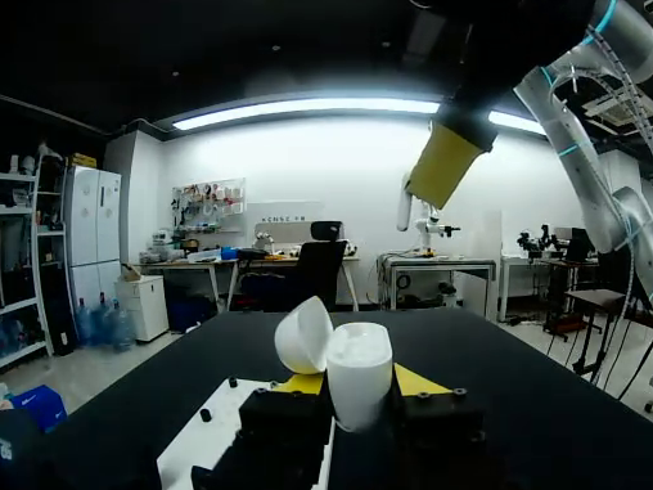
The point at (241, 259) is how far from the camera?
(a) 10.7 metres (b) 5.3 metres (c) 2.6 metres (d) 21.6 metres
(c) 2.6 metres
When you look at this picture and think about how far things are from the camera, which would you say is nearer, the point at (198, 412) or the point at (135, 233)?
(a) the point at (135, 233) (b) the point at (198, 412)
(b) the point at (198, 412)
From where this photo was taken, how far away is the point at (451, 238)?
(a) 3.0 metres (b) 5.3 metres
(a) 3.0 metres
